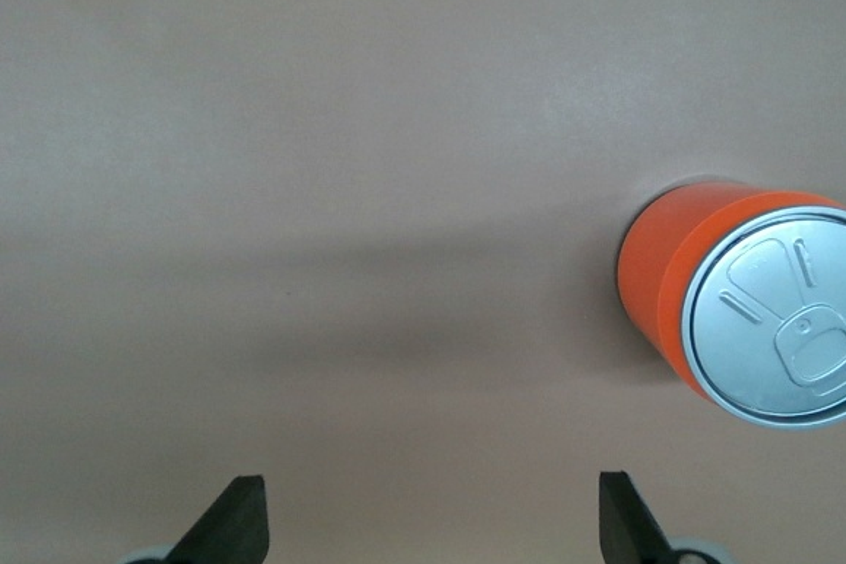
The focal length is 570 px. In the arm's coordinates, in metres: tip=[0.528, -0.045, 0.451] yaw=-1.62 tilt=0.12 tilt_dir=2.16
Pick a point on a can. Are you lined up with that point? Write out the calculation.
Can: pixel (778, 298)
Where the gripper would land: (496, 252)
Error right in the picture ≈ 0.206 m
Error up in the picture ≈ -0.003 m
Picture right, in the arm's axes = (cos(yaw), sin(yaw)) = (cos(-1.62), sin(-1.62)) = (-0.049, -0.999)
Picture up, in the arm's axes = (-sin(yaw), cos(yaw)) = (0.999, -0.049)
Move = error right × picture right + error up × picture up = 0.206 × (-0.049, -0.999) + (-0.003) × (0.999, -0.049) = (-0.013, -0.206) m
Goal = tip + move = (0.528, -0.045) + (-0.013, -0.206) = (0.515, -0.251) m
Distance to move = √((-0.013)² + (-0.206)²) = 0.206 m
Lined up (within 0.02 m)? 0.206 ≥ 0.02, so no
